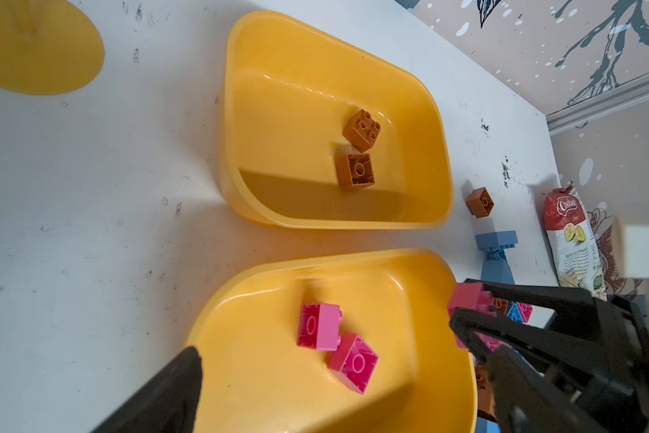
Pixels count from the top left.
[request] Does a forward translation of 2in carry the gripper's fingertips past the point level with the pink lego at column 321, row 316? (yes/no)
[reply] No
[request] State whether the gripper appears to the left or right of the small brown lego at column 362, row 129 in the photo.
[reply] Left
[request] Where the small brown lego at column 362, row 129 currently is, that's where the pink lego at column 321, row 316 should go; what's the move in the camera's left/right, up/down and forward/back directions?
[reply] Right by 1.5in / up by 6.1in / forward by 3.5in
